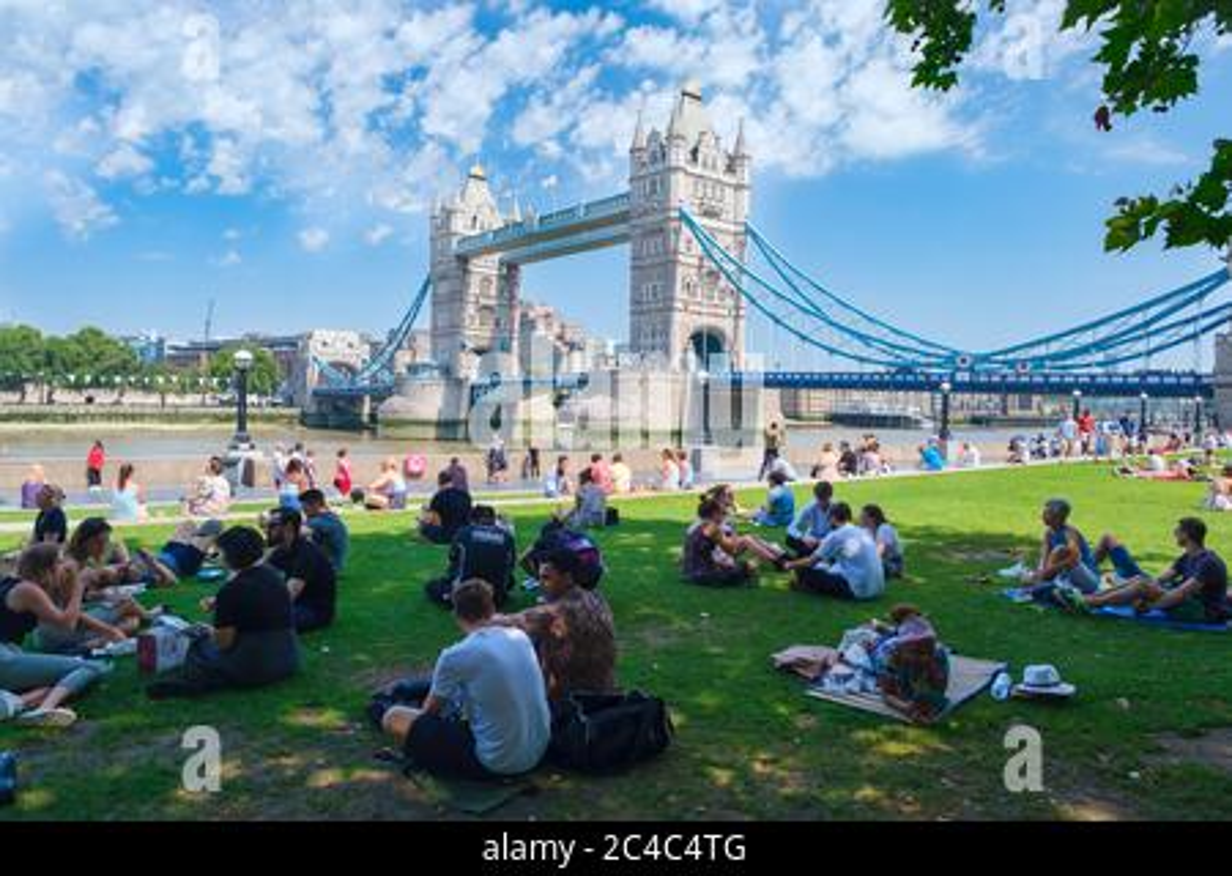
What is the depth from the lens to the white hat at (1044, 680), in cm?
510.5
